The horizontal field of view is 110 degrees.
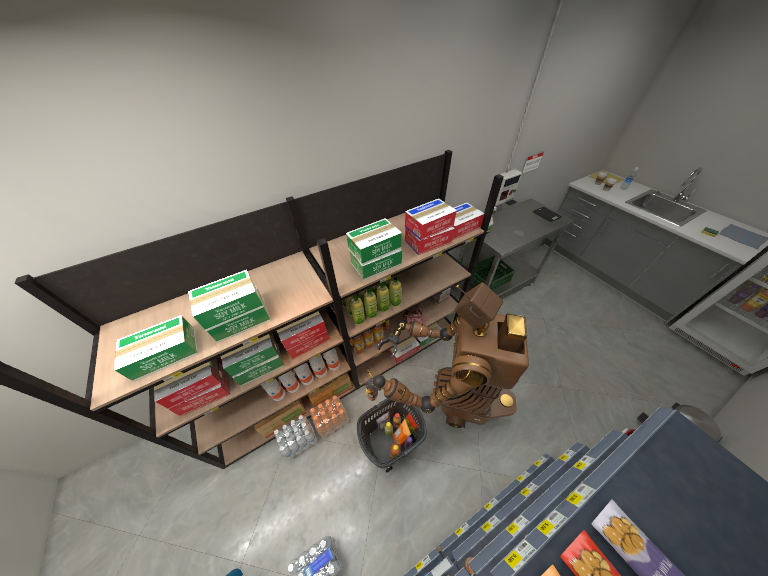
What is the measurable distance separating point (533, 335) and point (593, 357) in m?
0.541

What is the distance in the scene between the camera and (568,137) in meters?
2.529

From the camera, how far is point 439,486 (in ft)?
6.411

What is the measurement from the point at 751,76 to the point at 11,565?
6144 millimetres

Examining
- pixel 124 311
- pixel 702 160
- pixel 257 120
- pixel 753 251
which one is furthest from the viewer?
pixel 702 160

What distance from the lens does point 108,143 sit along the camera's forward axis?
3.479ft

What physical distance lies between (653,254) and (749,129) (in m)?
1.143

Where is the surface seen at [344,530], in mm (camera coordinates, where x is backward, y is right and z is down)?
(-1807, -264, 1621)

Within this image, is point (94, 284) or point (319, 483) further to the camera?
point (319, 483)

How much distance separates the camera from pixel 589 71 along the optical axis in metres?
2.121

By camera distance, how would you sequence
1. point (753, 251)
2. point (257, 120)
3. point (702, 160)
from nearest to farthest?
point (257, 120) < point (753, 251) < point (702, 160)

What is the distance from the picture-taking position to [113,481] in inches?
79.58

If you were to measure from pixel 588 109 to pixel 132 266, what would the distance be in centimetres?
356.4

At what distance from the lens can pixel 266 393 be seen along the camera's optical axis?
1.987 metres

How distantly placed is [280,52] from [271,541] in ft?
9.043

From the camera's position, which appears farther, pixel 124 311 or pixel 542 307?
pixel 542 307

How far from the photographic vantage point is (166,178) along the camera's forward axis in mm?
1221

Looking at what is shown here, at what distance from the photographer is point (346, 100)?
1.387m

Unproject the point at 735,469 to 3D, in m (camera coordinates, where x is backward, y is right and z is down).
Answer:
(-0.970, 1.261, 0.651)

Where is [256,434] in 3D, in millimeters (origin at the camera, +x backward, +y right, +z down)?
(-2145, -1012, 1163)

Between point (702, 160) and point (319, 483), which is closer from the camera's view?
point (319, 483)

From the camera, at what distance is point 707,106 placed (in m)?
2.398

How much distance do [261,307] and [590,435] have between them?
2623mm
